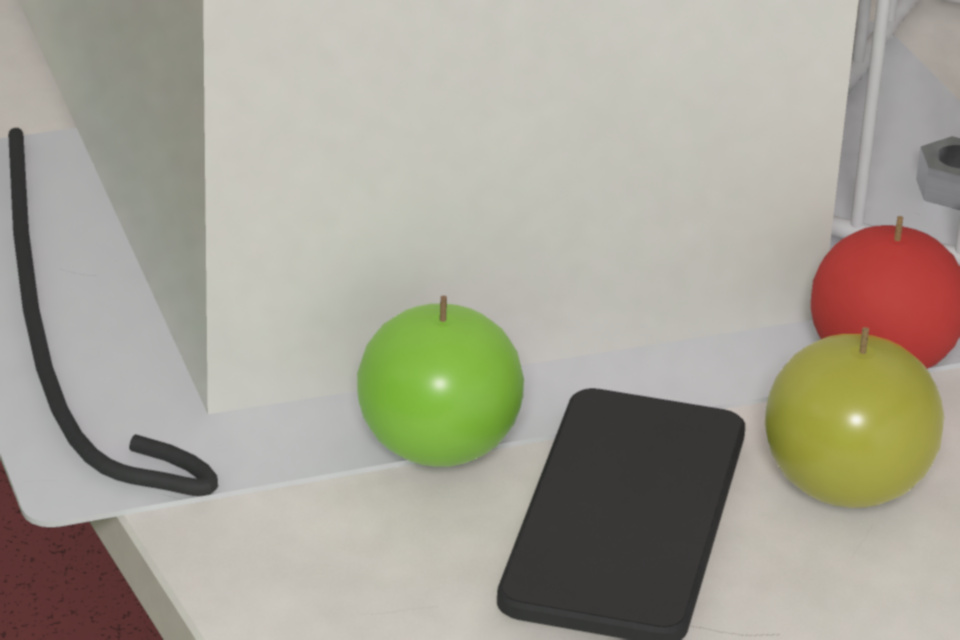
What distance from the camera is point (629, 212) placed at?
1225 mm

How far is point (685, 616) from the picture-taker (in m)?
1.103

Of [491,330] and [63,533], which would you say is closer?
[491,330]

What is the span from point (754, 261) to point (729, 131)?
0.065 m

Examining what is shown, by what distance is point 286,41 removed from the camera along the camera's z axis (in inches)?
44.63

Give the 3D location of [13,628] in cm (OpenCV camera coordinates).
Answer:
(-36.2, 23.9, 242.4)

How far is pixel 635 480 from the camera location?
117.0cm

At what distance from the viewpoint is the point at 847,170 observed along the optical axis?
1.389 metres

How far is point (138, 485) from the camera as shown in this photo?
116.7 cm

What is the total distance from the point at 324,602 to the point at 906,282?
268mm

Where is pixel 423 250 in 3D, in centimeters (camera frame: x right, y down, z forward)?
(-2.2, -2.7, 120.2)

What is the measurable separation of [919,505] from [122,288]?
1.116ft

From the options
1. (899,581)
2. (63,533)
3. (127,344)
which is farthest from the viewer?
(63,533)

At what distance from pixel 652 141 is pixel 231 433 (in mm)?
198

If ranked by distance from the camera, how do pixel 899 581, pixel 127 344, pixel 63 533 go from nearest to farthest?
pixel 899 581 < pixel 127 344 < pixel 63 533

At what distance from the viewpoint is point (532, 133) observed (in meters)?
1.190

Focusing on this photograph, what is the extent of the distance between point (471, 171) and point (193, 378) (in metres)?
0.140

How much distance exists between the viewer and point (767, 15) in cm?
119.6

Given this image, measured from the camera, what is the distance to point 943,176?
135.9cm

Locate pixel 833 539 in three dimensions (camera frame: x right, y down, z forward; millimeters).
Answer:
(132, 82, 1162)

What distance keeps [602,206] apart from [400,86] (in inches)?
4.19

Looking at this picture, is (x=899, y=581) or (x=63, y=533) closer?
(x=899, y=581)

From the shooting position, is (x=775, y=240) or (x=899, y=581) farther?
(x=775, y=240)
